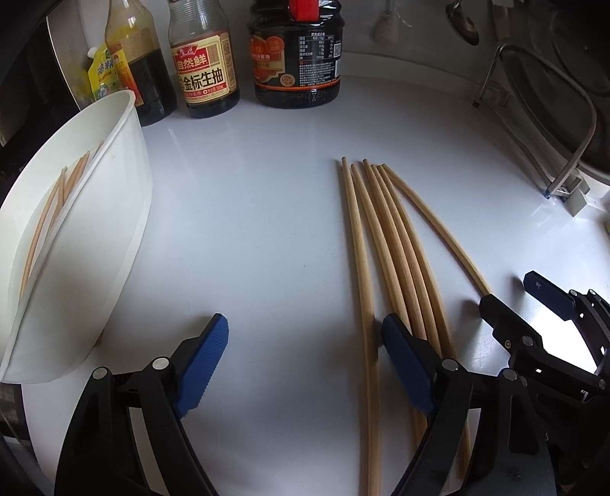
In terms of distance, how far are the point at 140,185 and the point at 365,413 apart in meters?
0.192

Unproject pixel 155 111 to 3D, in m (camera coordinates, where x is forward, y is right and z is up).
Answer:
(0.217, -0.196, 0.187)

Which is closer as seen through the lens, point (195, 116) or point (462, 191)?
point (462, 191)

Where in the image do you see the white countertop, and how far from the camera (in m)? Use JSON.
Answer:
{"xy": [248, 229], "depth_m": 0.147}

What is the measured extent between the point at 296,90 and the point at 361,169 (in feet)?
0.380

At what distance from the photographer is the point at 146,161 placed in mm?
138

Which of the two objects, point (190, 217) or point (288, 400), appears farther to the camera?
point (190, 217)

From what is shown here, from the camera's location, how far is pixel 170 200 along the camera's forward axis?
0.161m

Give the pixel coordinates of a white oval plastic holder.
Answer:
[76, 244]

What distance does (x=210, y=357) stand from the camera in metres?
0.088

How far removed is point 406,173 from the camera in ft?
0.563

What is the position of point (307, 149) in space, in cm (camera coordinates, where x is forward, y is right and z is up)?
(18.3, 0.2, 8.8)

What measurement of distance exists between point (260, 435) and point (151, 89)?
353mm

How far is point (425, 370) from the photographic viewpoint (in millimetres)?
68

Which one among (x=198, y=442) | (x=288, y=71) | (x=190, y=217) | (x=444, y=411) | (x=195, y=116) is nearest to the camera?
(x=444, y=411)

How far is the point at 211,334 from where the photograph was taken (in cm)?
9.3

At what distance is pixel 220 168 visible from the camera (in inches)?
6.88

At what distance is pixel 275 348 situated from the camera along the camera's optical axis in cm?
11.4

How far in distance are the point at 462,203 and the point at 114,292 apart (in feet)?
0.859
